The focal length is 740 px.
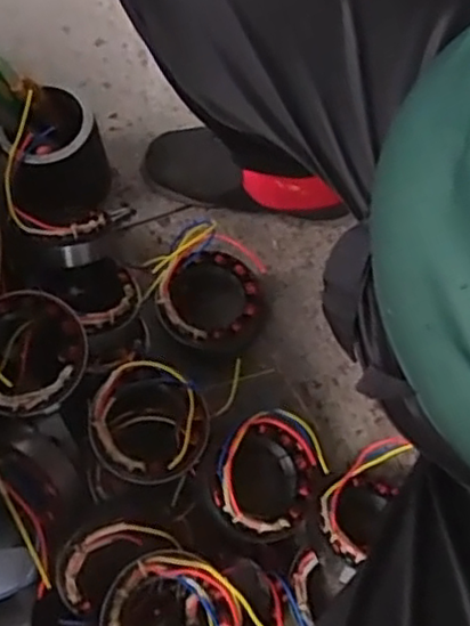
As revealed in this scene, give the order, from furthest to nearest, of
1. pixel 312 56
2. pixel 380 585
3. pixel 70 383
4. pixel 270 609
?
pixel 270 609, pixel 70 383, pixel 312 56, pixel 380 585

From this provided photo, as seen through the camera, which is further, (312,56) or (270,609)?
(270,609)

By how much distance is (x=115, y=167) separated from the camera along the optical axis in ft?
3.18

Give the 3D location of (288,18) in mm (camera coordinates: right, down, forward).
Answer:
(34, -186, 453)

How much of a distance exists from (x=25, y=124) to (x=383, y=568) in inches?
23.80

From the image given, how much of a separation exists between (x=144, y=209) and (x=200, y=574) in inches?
18.19

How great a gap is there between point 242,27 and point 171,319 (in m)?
0.41

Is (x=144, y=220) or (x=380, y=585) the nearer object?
(x=380, y=585)

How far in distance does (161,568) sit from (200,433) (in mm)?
130

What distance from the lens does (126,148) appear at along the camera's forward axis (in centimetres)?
97.7

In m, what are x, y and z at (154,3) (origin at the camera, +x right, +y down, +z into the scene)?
(-0.054, -0.209, 0.481)

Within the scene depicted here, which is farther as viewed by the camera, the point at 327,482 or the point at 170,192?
the point at 170,192

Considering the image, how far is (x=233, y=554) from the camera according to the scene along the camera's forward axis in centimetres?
77.7

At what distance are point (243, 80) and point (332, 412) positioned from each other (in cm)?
47.4

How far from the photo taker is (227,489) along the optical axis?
734 mm

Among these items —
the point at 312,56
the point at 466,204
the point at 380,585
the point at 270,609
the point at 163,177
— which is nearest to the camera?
the point at 466,204

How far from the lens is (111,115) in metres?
0.99

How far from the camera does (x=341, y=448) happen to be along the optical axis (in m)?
0.85

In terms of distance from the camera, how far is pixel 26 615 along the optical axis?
707 millimetres

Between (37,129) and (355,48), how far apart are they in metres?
0.47

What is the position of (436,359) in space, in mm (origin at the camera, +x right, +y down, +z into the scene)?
(102, 23, 383)

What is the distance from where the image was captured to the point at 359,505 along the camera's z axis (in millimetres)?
812

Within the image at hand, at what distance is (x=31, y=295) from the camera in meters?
0.71
